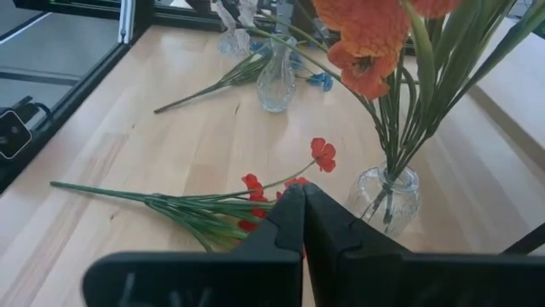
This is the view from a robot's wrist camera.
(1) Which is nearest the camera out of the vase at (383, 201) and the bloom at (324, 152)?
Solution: vase
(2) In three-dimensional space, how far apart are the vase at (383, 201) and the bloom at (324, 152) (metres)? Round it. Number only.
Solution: 0.08
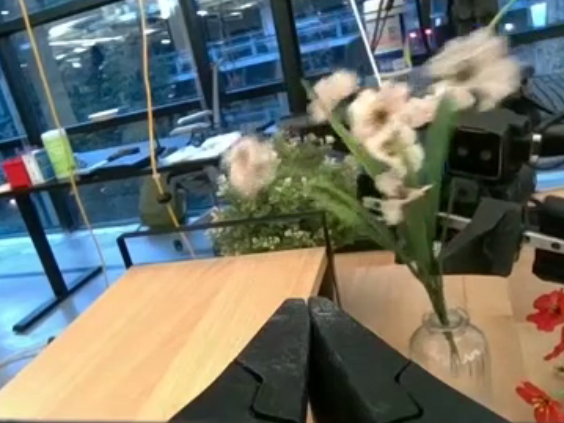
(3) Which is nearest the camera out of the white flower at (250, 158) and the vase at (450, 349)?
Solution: vase
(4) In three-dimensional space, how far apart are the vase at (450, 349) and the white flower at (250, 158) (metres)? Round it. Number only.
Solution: 0.29
